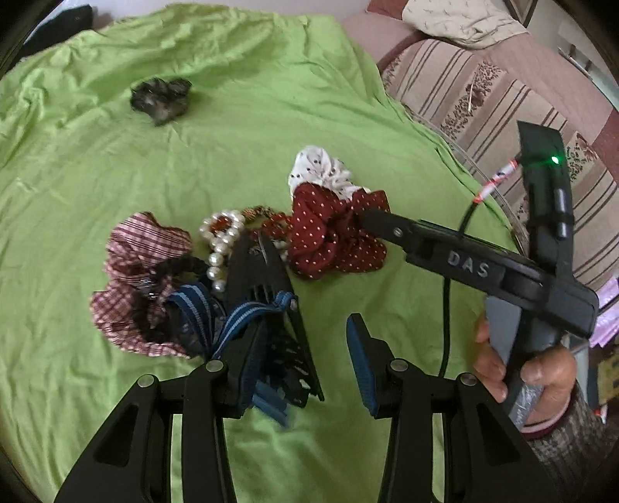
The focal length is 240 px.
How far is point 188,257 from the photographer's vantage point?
136mm

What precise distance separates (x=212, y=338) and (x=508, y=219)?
543 mm

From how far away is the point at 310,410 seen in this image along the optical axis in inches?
4.83

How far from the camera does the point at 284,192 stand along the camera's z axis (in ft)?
0.76

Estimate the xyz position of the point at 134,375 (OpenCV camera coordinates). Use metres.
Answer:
(-0.107, 0.073, 0.103)

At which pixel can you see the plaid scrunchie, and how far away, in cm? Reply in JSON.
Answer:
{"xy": [143, 279], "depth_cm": 11.4}

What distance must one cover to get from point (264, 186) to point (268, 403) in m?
0.20

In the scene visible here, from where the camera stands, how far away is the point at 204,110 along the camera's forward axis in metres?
0.29

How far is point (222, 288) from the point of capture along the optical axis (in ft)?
0.43

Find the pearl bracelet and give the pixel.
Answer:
(220, 243)

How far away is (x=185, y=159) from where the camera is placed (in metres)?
0.22

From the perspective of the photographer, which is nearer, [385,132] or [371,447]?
[371,447]

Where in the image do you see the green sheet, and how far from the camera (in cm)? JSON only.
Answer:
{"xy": [240, 127], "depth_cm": 28.2}

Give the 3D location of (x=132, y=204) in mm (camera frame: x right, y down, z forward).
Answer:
(-156, -47, 166)

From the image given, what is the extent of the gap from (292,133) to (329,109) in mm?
115

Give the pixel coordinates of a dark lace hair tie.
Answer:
(181, 267)

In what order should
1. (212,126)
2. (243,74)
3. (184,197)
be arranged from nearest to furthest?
(184,197), (212,126), (243,74)

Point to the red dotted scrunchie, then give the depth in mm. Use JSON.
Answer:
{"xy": [329, 240], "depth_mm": 176}

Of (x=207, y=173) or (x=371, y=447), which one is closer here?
(x=371, y=447)

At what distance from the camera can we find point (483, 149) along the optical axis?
36.7 cm

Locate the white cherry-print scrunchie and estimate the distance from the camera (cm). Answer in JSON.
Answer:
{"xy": [321, 174], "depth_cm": 22.9}

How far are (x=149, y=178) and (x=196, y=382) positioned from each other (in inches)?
8.25

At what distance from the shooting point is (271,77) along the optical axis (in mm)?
360
